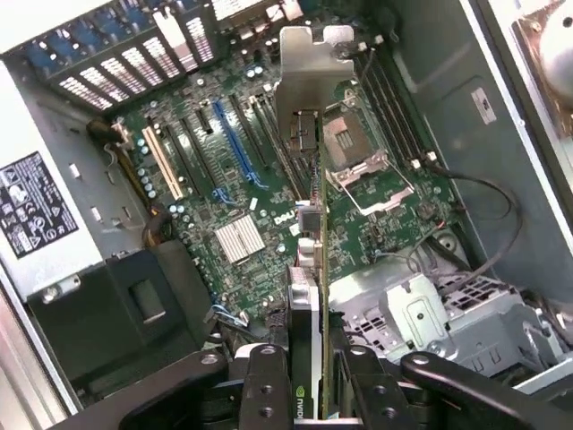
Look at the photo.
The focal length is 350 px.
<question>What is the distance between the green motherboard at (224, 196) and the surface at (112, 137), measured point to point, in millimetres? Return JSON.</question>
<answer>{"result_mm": 125}</answer>
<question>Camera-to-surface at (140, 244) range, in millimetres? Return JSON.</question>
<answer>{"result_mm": 335}</answer>
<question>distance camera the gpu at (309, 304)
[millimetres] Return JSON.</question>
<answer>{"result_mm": 133}</answer>
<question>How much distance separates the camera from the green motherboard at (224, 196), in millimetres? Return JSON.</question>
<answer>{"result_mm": 390}</answer>
